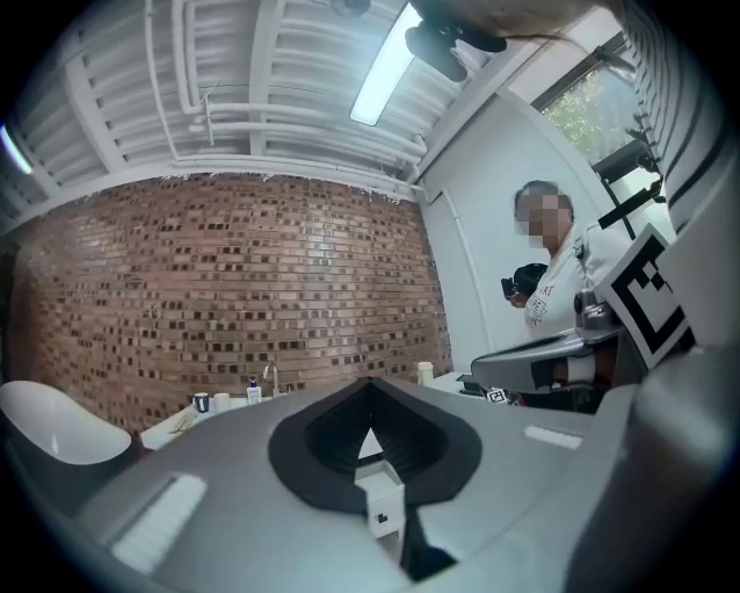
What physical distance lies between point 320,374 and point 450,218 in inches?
64.37

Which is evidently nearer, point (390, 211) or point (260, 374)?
point (260, 374)

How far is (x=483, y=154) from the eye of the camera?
1052 mm

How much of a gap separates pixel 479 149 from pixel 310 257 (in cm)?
165.3

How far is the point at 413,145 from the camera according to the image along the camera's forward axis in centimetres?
126.3

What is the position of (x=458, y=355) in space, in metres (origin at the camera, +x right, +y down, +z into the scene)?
(0.768, 0.515, 1.380)

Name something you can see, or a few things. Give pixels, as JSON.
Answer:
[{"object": "drawer", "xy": [382, 506]}]

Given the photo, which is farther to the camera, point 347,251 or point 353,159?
point 353,159

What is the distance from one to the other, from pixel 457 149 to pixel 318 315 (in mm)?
1913

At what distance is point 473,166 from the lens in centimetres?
115.2

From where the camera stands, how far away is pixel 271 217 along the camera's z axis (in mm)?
1074

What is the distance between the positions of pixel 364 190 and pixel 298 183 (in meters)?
0.61

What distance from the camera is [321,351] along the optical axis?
102.4 cm

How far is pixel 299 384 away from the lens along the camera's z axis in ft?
3.02

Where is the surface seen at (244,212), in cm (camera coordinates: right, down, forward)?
(-87.4, -58.0, 99.2)

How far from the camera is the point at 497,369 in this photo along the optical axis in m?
0.14

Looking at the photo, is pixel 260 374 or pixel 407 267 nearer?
pixel 260 374

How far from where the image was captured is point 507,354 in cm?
14.3
